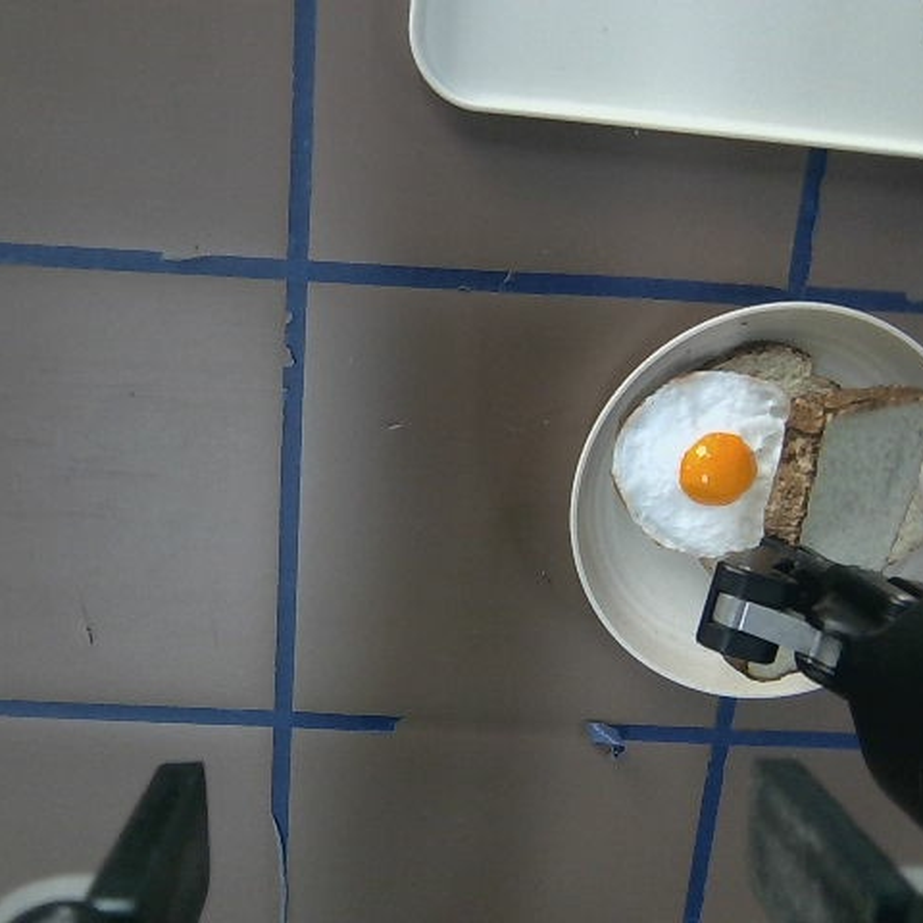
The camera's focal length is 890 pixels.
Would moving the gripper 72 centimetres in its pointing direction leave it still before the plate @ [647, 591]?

no

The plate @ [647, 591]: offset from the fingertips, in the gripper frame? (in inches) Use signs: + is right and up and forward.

[4.5, -1.6, 11.8]

